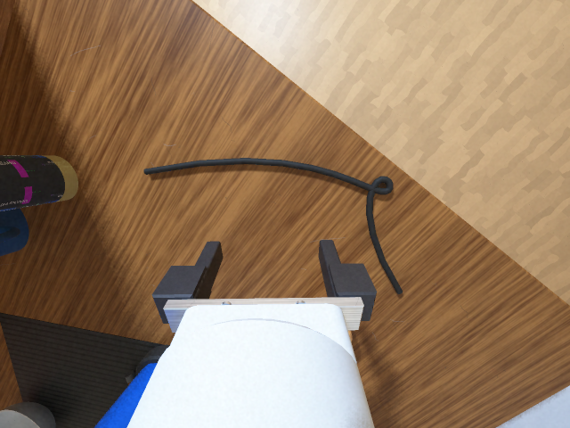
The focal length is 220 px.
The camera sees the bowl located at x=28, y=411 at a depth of 14.1 inches.
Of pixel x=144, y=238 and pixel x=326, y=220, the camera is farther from pixel x=144, y=238.
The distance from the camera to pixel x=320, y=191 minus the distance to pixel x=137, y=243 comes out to -1.9 inches.
